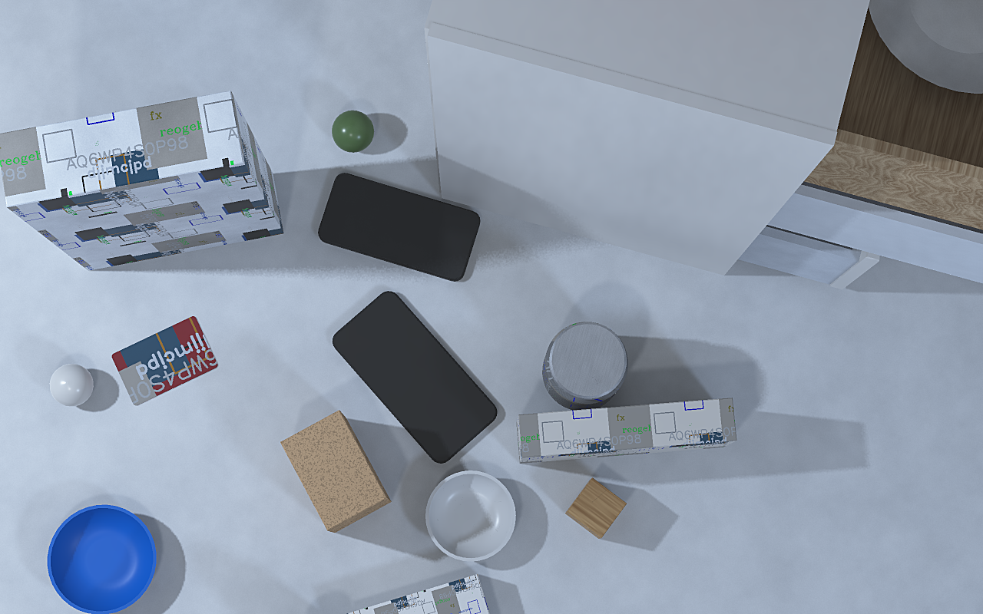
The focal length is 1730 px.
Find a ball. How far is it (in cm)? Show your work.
Pixel: (352, 131)
Edges: (352, 110), (352, 152)
Apparent span = 152 - 110 = 42 px
Real span ≈ 3.9 cm
Depth = focal length · real span / apparent span = 1730 · 3.9 / 42 = 160.6 cm
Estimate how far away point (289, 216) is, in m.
1.64
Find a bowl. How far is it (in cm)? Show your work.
Pixel: (101, 559)
Edges: (47, 559), (156, 559)
Apparent span = 156 - 47 = 109 px
Real span ≈ 9.7 cm
Depth = focal length · real span / apparent span = 1730 · 9.7 / 109 = 154.0 cm
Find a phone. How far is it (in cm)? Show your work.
Pixel: (399, 226)
Edges: (326, 205), (472, 249)
Apparent span = √((472 - 326)² + (249 - 205)²) = 152 px
Real span ≈ 14.3 cm
Depth = focal length · real span / apparent span = 1730 · 14.3 / 152 = 162.8 cm
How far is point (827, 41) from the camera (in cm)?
114.6
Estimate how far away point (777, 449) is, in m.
1.61
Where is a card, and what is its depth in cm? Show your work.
Pixel: (164, 361)
Edges: (123, 380), (206, 341)
Apparent span = √((206 - 123)² + (380 - 341)²) = 92 px
Real span ≈ 8.5 cm
Depth = focal length · real span / apparent span = 1730 · 8.5 / 92 = 159.8 cm
